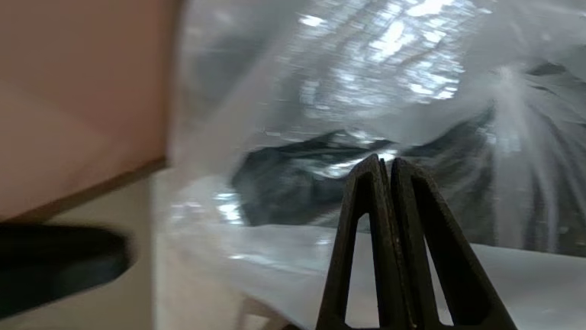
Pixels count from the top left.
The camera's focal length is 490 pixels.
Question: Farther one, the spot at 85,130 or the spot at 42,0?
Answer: the spot at 85,130

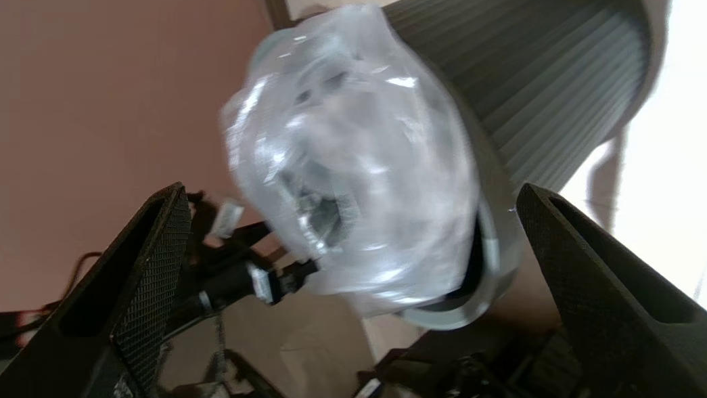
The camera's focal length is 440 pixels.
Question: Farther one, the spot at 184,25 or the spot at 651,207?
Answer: the spot at 184,25

